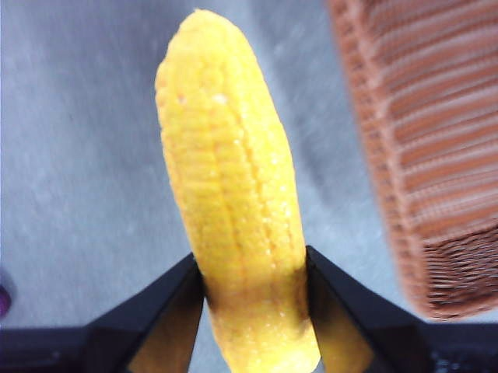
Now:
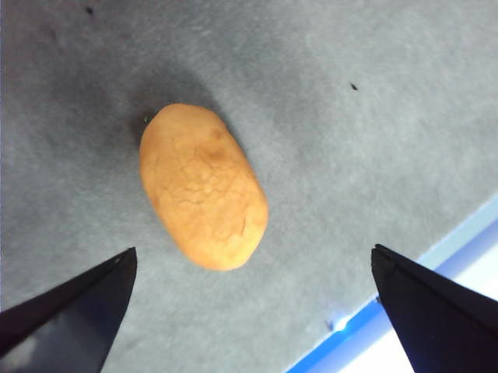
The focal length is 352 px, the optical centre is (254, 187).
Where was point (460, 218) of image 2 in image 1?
out of view
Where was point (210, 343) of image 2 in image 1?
out of view
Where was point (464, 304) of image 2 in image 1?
on the gripper
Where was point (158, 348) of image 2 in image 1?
out of view
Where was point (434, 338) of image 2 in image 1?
on the gripper
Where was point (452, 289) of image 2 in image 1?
on the gripper
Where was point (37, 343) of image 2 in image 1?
on the gripper
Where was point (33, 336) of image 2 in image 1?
on the gripper
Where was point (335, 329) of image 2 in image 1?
out of view
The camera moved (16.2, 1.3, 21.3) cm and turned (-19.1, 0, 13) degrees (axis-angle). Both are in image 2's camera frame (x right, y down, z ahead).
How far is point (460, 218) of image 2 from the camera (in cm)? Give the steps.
In image 1: out of view, so can't triangulate
Depth ≈ 26.2 cm
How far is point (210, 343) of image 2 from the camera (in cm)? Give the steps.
In image 1: out of view, so can't triangulate
Depth ≈ 23.5 cm
